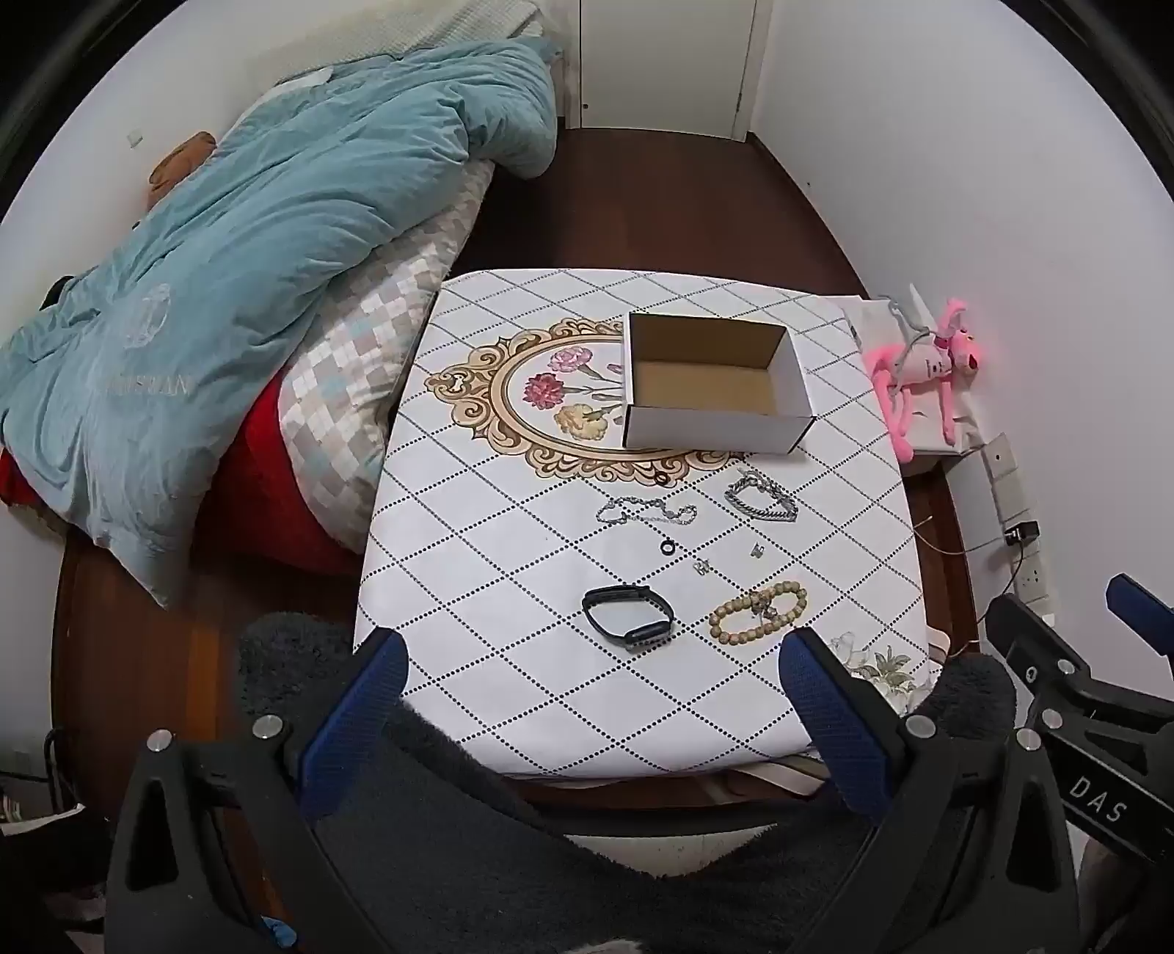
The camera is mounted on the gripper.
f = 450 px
Across, is the black wristband at (x=609, y=594) bigger than 30 millimetres? Answer: Yes
What's the distance from my viewpoint to the black wristband at (x=609, y=594)? Measure in millimeters. Answer: ~370 millimetres
Which is farther away in this picture, the blue duvet at (x=315, y=160) or the pink plush toy at (x=894, y=369)? Answer: The pink plush toy
